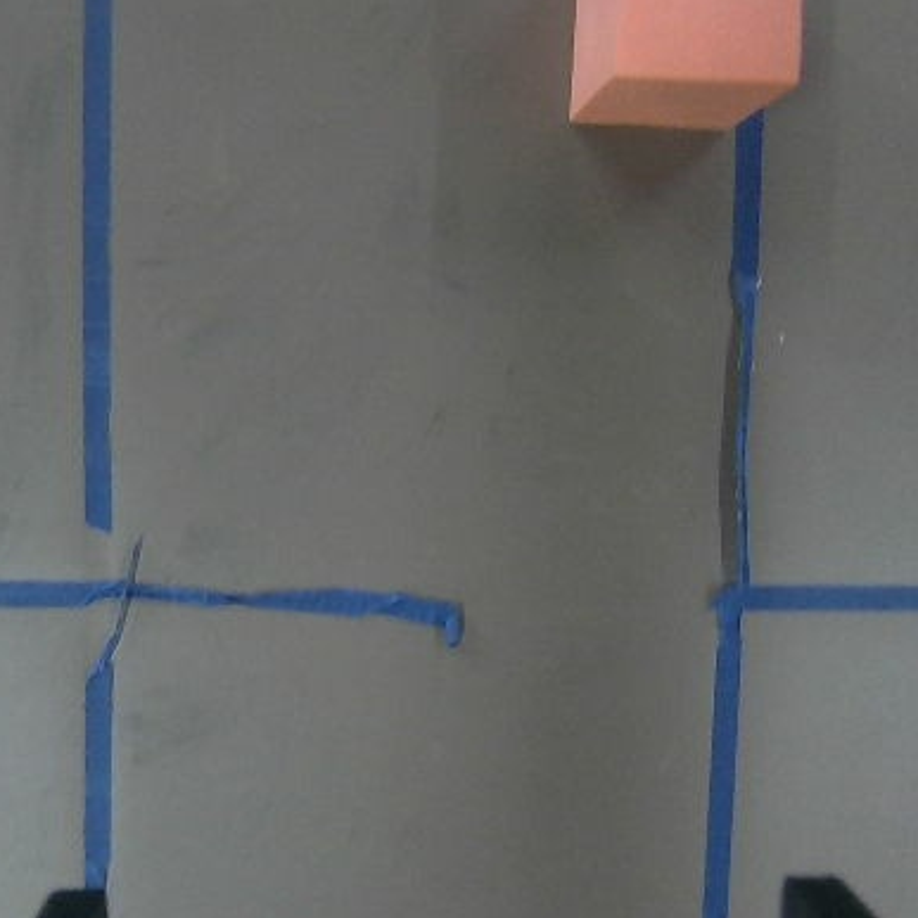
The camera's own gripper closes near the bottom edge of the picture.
Lateral offset direction of the orange block relative to the TCP: left or right? Going by the photo, right.
Moving forward 40 cm along where it's aimed, does the hand stay short of the orange block? no
In the hand cam, gripper up or down to aim squarely at the orange block? Head up to aim at the orange block.
